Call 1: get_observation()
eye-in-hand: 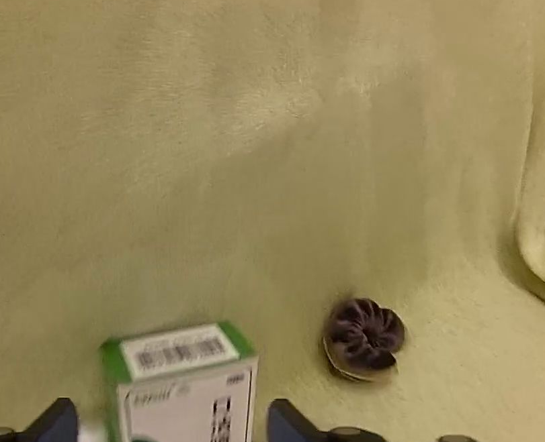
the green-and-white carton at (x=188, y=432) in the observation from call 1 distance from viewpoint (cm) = 18.1
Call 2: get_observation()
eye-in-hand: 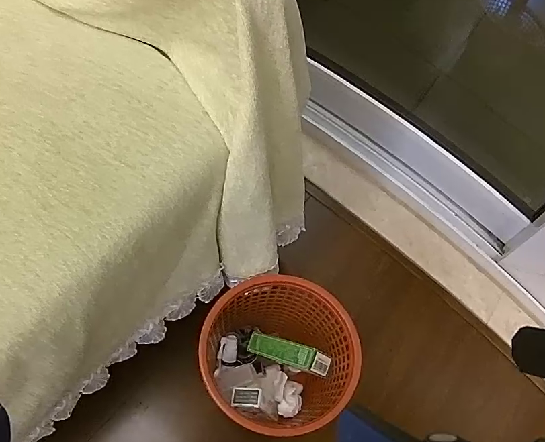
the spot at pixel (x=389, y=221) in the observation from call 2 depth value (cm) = 90.2
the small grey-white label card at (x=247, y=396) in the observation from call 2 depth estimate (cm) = 62.3
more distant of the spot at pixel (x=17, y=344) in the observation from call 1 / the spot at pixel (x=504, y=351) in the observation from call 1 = spot at pixel (x=504, y=351) in the observation from call 1
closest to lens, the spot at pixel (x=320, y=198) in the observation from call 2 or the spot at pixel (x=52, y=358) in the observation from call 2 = spot at pixel (x=52, y=358) in the observation from call 2
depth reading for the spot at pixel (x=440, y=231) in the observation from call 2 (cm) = 92.1
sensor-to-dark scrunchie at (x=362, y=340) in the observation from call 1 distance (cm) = 29.4
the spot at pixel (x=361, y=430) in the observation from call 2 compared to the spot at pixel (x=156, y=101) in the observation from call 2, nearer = spot at pixel (x=361, y=430) in the observation from call 2
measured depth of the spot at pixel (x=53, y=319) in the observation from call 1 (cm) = 17.0
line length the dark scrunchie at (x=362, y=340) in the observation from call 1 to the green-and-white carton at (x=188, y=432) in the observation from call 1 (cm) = 14.3
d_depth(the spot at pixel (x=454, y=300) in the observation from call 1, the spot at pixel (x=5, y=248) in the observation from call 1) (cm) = 22.6
